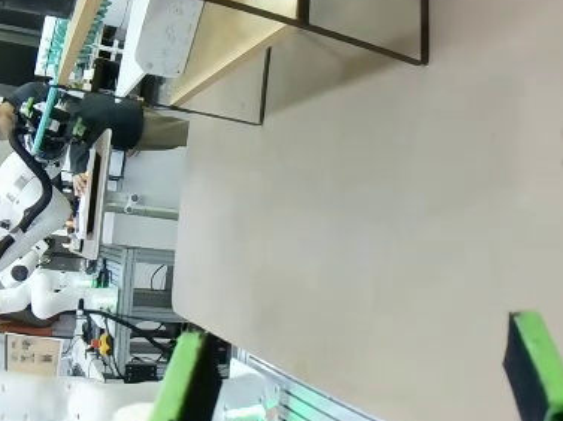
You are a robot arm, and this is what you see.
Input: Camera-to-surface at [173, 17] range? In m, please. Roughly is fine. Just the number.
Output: 0.73
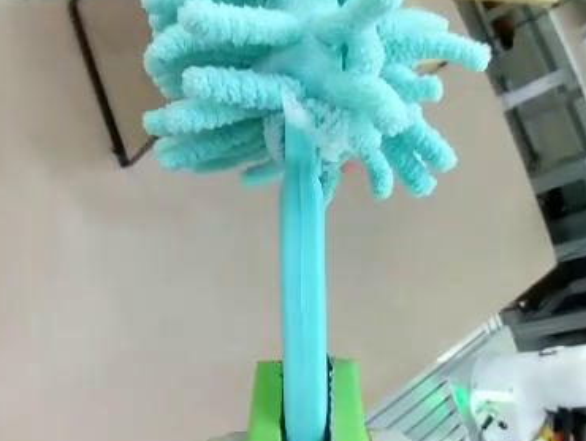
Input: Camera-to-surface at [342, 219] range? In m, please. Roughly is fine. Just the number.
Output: 0.77
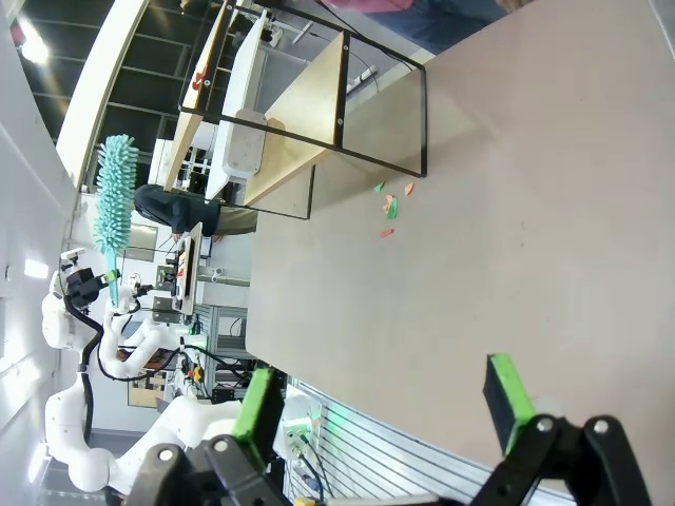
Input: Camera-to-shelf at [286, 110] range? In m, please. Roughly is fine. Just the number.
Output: 0.66
